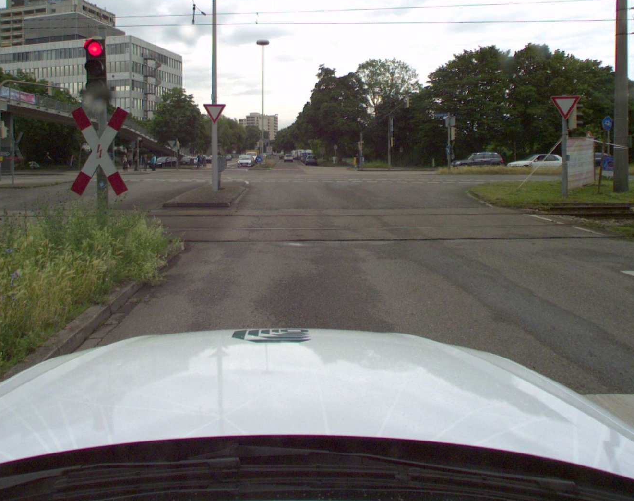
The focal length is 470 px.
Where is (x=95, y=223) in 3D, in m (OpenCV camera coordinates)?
(-2.63, -0.29, 5.30)

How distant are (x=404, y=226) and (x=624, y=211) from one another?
8398 millimetres

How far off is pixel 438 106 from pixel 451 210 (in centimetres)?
4318

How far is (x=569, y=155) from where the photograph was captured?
55.3 ft

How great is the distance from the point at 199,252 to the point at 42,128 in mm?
50727

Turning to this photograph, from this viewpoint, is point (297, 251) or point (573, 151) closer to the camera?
point (297, 251)

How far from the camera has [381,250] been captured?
25.0 feet

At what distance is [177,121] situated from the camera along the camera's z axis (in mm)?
47638

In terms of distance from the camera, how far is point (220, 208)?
43.8 feet

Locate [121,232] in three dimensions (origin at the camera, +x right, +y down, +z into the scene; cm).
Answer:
(-245, -20, 565)

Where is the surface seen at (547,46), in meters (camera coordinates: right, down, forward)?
(26.23, -22.90, 52.87)

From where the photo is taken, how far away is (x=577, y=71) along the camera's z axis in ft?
172

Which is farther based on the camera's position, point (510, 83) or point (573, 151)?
point (510, 83)

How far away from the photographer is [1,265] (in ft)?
12.7

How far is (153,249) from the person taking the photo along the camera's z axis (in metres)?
6.29

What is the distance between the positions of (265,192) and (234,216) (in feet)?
19.1

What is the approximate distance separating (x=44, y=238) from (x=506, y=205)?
499 inches

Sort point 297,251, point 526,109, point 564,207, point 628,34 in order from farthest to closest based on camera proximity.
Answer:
1. point 526,109
2. point 628,34
3. point 564,207
4. point 297,251

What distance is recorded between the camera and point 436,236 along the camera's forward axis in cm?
892

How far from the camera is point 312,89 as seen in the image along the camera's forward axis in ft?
224

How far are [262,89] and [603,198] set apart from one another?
4056 cm

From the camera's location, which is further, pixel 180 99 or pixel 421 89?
pixel 421 89

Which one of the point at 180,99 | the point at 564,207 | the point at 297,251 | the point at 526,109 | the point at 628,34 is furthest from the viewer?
the point at 526,109
